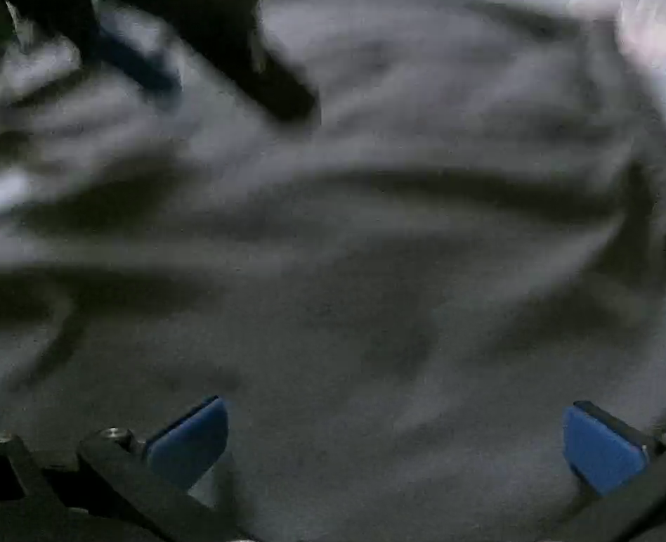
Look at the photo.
<question>Tell me the distance between the camera and the spot at pixel (268, 409). (in inches) A rough figure will do.</question>
<answer>6 inches</answer>
<question>Who's farther from the camera here, the spot at pixel (502, 448) or the spot at pixel (144, 351)?</question>
<answer>the spot at pixel (144, 351)</answer>
<question>Checking: how far is the spot at pixel (662, 79) from my camera right now? (in inches) A rough figure will do.</question>
<answer>10 inches</answer>
<question>Does the spot at pixel (464, 446) or the spot at pixel (516, 86) sit farther from the camera?</question>
<answer>the spot at pixel (516, 86)</answer>
<question>What is the depth value of the spot at pixel (293, 304)? (in inches) A rough figure will do.</question>
<answer>7 inches</answer>
